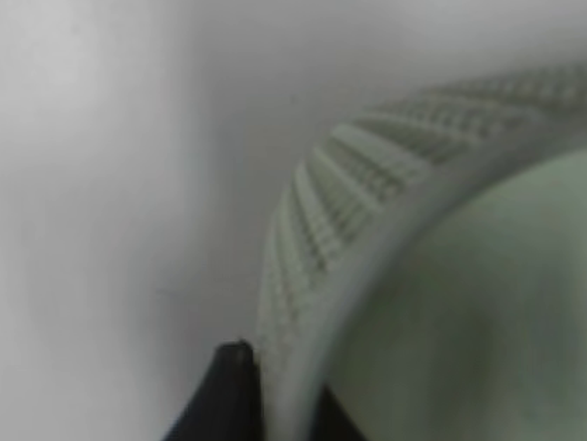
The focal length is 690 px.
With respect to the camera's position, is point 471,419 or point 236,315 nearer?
point 471,419

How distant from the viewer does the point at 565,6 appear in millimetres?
203

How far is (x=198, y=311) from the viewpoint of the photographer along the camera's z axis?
21.3 cm

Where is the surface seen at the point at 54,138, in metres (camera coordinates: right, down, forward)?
(-0.066, -0.023, 0.187)

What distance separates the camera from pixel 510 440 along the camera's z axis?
18.7 cm

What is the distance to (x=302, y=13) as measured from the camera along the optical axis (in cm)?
18.9

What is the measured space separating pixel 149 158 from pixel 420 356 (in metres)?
0.091

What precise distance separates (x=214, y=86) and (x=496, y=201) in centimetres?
8.0

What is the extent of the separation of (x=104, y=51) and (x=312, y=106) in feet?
0.195

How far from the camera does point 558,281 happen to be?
0.182 meters

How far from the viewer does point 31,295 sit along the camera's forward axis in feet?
0.659

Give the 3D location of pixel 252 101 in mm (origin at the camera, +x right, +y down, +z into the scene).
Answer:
(-12, -34, 194)

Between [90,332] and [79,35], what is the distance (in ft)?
0.290

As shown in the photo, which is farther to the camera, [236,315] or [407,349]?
[236,315]

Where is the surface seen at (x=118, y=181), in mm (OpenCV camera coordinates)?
(-50, -11, 194)

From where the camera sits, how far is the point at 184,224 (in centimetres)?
20.3

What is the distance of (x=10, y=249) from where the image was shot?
195mm

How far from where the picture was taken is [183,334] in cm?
21.5

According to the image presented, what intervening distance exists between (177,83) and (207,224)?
0.139ft

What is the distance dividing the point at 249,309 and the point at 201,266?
0.021 meters
